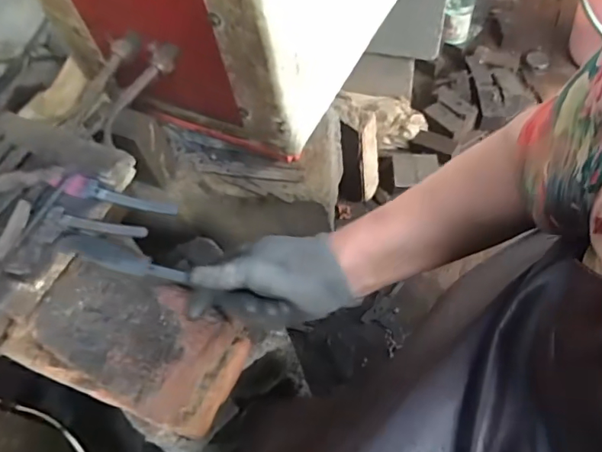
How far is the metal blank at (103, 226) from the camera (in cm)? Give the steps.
Opposite edges: (61, 221), (147, 235)
Physical size ≈ 8.2 cm
Size in the image = sqrt((147 - 61)^2 + (235 - 221)^2) = 87 px
Focal length ≈ 500 px
Distance from the camera = focal length * physical size / size in the image = 500 * 8.2 / 87 = 47.1 cm
